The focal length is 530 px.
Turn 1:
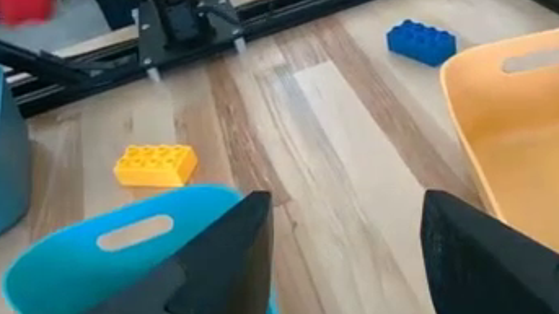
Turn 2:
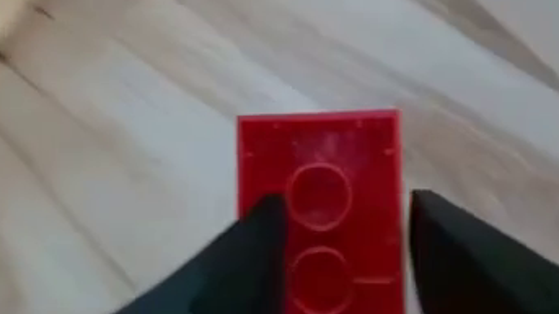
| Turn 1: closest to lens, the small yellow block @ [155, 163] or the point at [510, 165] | point at [510, 165] |
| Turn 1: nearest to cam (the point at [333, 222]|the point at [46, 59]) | point at [333, 222] |
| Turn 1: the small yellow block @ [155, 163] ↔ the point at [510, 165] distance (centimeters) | 28.3 |
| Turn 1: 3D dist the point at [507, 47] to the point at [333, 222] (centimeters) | 17.3 |
